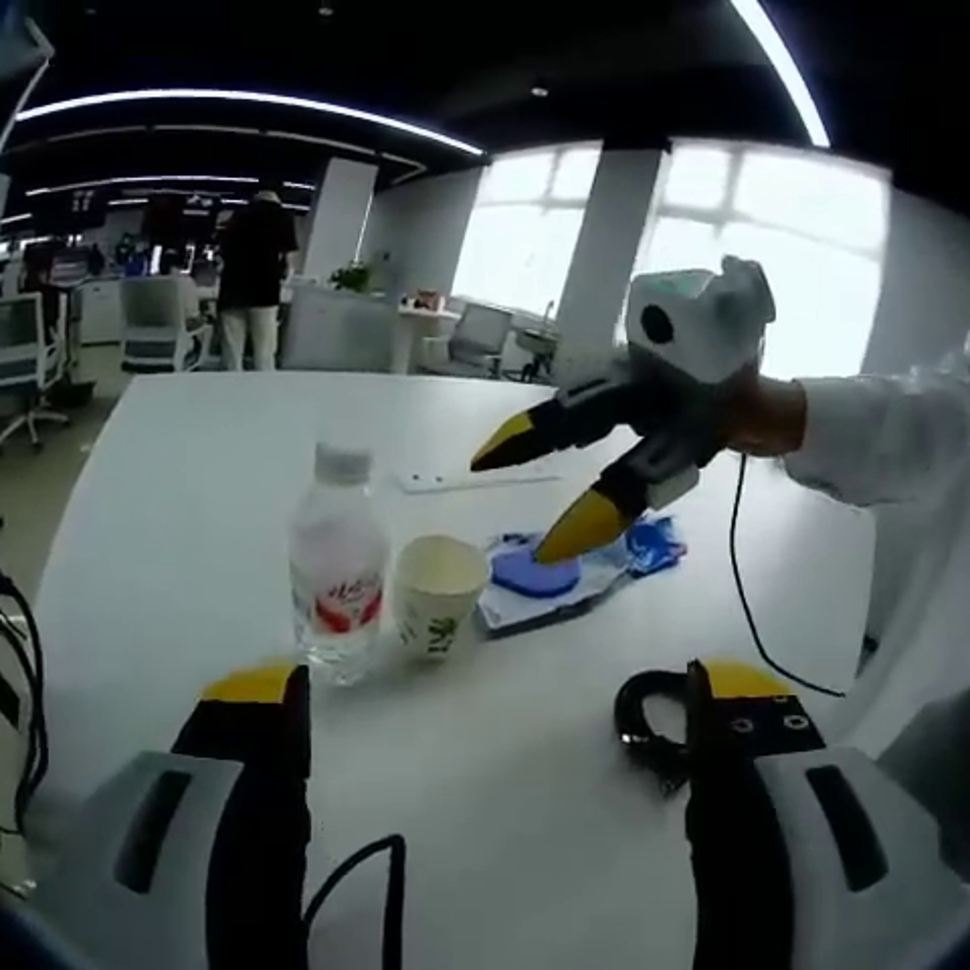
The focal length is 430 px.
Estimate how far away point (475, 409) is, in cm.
97.8
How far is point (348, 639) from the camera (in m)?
0.241
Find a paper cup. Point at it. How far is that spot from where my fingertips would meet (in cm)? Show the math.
Where the fingertips would meet: at (490, 646), depth ~ 12.4 cm
Paper cup: at (441, 574), depth ~ 30.5 cm
Ahead = object depth - fingertip depth = 30.5 - 12.4 = 18.1 cm
Right of the fingertips ~ -3.9 cm
Down from the fingertips ~ 1.8 cm
Straight-line distance = sqrt(ahead**2 + right**2 + down**2) = sqrt(18.1**2 + (-3.9)**2 + 1.8**2) = 18.6 cm
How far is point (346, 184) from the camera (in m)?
4.475
